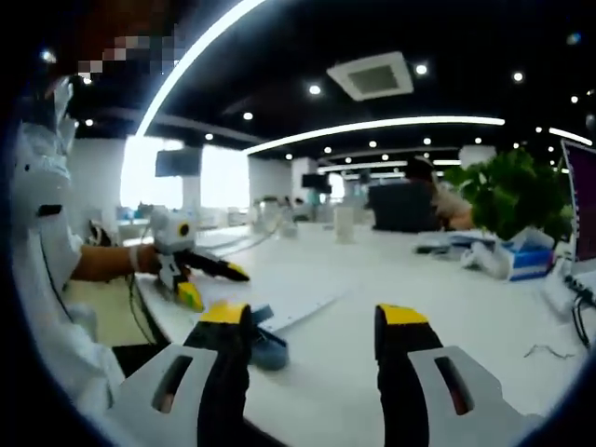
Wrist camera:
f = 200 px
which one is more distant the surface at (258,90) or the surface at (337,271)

the surface at (258,90)

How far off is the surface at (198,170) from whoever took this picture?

6.8 feet

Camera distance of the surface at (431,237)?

1.6 feet

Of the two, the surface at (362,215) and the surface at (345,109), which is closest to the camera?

the surface at (362,215)

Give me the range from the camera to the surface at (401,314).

0.3 feet

